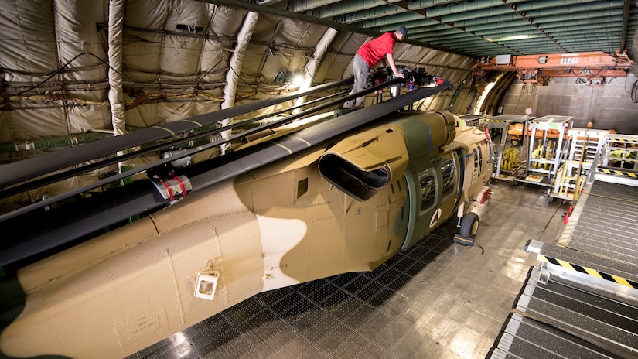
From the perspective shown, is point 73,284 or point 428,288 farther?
point 428,288

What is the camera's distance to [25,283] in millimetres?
2943

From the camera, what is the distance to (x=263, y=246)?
14.1ft

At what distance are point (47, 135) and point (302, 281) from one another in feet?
21.0

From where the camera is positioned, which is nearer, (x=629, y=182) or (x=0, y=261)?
(x=0, y=261)

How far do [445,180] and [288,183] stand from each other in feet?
12.8

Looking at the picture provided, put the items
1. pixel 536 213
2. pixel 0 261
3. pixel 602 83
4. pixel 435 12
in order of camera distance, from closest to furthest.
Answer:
pixel 0 261
pixel 435 12
pixel 536 213
pixel 602 83

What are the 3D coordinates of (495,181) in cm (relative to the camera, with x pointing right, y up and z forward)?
(717, -8, 1334)

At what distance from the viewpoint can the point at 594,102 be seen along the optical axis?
1861 centimetres

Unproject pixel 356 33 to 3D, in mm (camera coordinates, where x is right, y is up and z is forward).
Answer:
(1202, 4623, 10398)

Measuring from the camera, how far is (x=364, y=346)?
5.07 m

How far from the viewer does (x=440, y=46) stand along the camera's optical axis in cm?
1355

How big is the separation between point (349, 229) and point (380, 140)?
4.75 feet

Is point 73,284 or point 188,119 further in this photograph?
point 188,119

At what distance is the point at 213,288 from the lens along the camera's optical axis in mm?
3811

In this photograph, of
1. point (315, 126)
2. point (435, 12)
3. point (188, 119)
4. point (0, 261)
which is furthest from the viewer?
point (435, 12)

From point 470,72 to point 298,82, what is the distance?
12.1m

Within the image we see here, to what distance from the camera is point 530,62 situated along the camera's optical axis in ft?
52.4

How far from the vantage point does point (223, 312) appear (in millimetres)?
5887

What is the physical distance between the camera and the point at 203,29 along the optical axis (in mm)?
7332

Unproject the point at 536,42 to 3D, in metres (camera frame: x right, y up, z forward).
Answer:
(8.57, 5.39, 12.94)

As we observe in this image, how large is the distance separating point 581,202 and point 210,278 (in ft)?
19.7

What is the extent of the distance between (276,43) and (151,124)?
12.9ft
